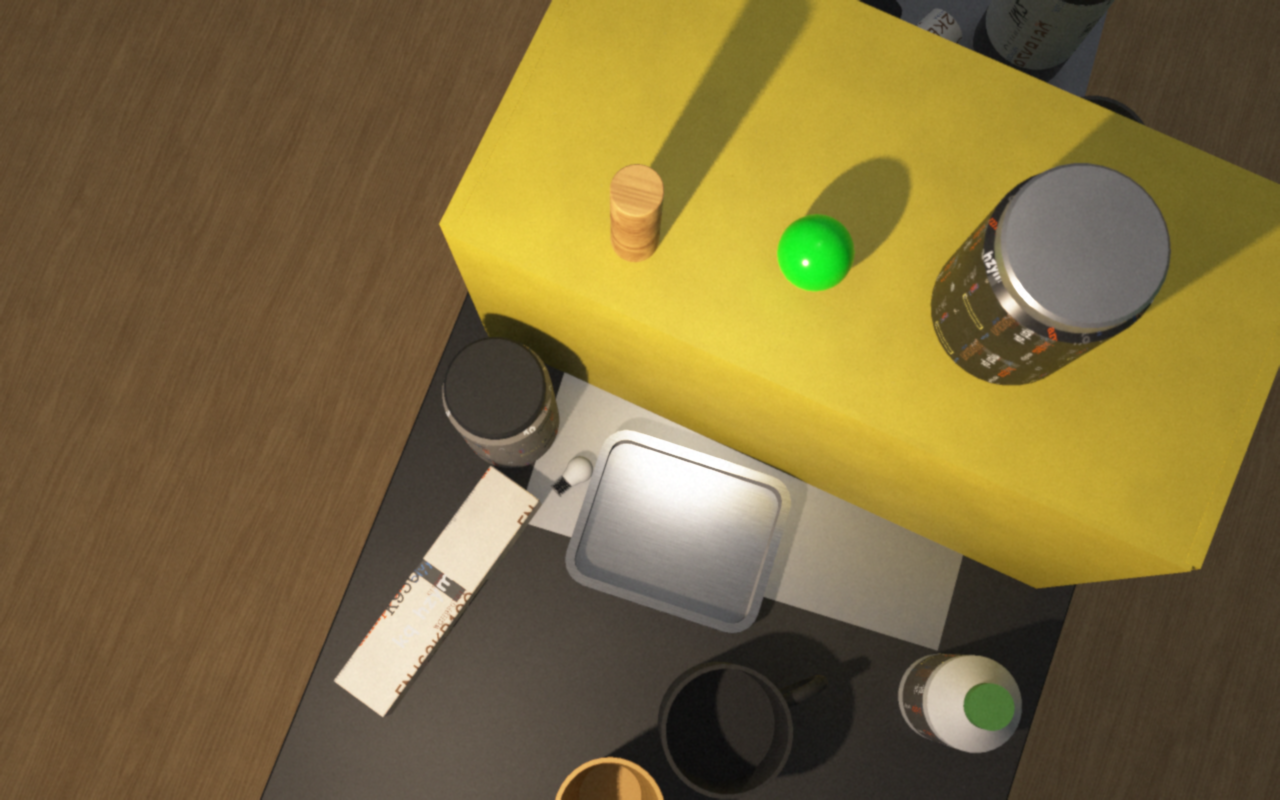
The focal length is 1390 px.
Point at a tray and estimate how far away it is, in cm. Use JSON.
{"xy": [678, 531], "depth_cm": 104.5}
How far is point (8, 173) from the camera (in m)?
1.909
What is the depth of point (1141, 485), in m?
0.772
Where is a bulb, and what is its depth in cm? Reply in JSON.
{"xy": [574, 474], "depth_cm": 103.6}
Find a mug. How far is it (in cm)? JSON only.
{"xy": [729, 727], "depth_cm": 102.1}
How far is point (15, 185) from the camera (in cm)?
190.6
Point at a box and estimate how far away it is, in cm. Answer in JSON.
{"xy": [438, 592], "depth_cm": 99.9}
